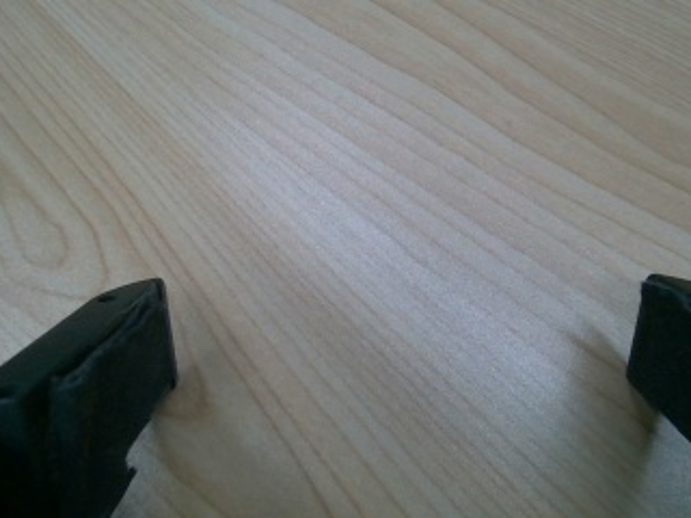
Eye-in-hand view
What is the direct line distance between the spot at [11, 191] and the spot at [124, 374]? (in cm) 8.2
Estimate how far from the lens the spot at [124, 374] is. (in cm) 6.6
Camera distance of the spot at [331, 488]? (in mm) 86
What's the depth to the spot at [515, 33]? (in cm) 14.1
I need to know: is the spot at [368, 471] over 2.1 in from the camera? yes
